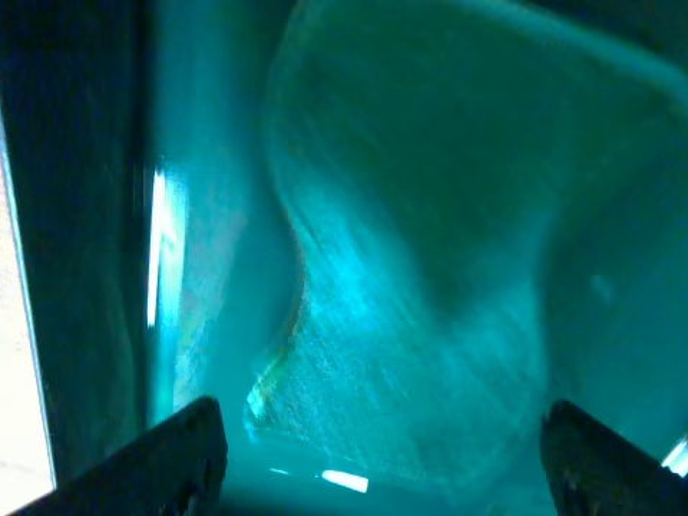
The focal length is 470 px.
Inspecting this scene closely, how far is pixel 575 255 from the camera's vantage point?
0.121 metres

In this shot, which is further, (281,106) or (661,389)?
(661,389)

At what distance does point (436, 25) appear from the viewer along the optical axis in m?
0.074

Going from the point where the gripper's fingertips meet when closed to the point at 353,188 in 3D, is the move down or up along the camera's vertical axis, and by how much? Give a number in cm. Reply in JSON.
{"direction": "up", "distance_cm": 4.8}

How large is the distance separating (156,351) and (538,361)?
11.7cm

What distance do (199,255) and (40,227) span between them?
0.044 meters

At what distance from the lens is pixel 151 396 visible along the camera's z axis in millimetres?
165

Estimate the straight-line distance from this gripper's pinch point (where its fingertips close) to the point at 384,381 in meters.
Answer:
0.021

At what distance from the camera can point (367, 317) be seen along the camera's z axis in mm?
109

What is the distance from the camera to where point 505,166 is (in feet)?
0.286

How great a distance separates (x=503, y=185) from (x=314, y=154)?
3.8 cm

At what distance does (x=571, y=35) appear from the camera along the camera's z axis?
0.241 ft

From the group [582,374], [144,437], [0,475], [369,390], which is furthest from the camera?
[0,475]

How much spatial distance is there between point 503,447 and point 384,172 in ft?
0.270

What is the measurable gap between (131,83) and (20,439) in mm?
162

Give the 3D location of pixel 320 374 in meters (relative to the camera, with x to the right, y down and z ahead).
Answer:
(-0.006, 0.030, 0.119)

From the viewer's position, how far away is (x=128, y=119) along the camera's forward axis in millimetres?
116

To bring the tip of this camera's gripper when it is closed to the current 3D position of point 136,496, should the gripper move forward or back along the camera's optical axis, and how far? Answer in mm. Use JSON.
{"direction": "back", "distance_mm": 27}

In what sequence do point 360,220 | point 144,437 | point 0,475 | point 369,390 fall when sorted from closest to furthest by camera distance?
point 144,437 < point 360,220 < point 369,390 < point 0,475

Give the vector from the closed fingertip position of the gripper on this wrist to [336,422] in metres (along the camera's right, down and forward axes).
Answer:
(-0.009, 0.009, 0.028)

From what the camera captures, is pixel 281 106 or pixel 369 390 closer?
pixel 281 106

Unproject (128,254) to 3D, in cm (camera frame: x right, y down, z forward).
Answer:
(-5.9, -0.1, 13.3)

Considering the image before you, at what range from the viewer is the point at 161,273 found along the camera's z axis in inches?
5.58

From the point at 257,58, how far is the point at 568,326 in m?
0.111

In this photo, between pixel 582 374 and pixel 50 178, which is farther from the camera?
pixel 582 374

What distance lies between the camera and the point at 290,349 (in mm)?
121

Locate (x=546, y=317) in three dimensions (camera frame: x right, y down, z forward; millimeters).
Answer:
(59, 17, 131)
